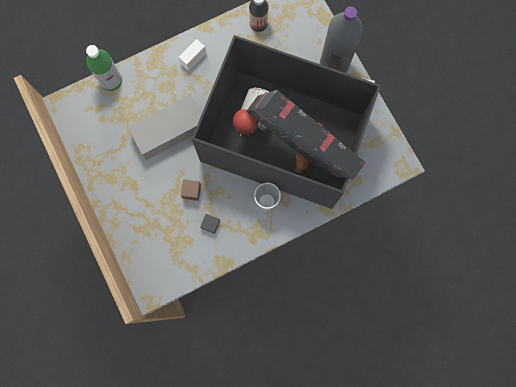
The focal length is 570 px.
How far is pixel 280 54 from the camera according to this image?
147.5 centimetres

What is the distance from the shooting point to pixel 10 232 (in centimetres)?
253.8

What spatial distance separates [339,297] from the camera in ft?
8.147

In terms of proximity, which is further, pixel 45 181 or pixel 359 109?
pixel 45 181

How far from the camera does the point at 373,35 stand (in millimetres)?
2731

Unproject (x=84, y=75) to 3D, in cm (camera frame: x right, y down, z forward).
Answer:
(-82.0, -55.8, 268.8)

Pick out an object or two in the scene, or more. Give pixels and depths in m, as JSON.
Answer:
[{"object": "box", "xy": [166, 127], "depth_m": 1.591}]

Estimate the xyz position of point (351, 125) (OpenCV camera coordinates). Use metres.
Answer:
(0.273, -0.198, 1.655)

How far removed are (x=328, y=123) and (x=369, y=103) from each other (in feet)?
0.530

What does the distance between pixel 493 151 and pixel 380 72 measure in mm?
632

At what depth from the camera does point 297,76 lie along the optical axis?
156.9 cm

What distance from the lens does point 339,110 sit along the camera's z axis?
1.664 metres

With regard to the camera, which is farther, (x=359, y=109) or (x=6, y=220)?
(x=6, y=220)

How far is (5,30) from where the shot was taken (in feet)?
8.970

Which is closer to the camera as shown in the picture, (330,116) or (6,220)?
(330,116)

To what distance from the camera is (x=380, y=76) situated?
268.8 centimetres

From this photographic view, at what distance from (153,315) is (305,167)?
0.636 m

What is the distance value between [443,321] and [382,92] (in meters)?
1.071
